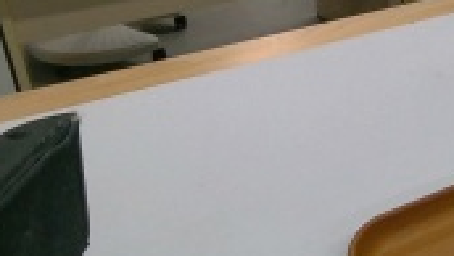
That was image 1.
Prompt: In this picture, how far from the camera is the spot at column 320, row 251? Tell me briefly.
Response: 26.4 cm from the camera.

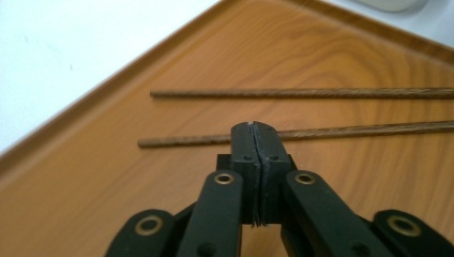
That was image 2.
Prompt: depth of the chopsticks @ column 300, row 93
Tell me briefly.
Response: The chopsticks @ column 300, row 93 sits about 17.3 cm away.

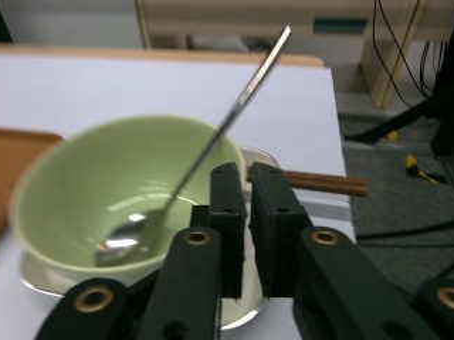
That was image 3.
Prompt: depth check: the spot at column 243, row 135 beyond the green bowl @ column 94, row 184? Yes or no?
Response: yes

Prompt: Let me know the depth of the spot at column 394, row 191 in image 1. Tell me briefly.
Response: It's roughly 29.6 cm from the lens.

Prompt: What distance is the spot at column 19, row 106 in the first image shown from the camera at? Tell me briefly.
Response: Roughly 46.4 cm from the viewpoint.

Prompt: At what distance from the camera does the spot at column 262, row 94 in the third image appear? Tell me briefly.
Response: Close to 37.0 cm.

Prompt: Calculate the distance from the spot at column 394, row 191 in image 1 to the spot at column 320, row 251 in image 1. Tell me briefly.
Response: Close to 6.0 cm.

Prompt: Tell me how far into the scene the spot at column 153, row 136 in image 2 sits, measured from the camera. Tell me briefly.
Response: Depth: 15.9 cm.

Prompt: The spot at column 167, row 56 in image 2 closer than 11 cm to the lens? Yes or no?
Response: no

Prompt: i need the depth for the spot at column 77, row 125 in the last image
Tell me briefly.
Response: It's roughly 32.9 cm from the lens.

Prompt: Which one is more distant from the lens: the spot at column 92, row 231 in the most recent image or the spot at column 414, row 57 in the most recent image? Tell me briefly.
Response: The spot at column 414, row 57 in the most recent image is further.

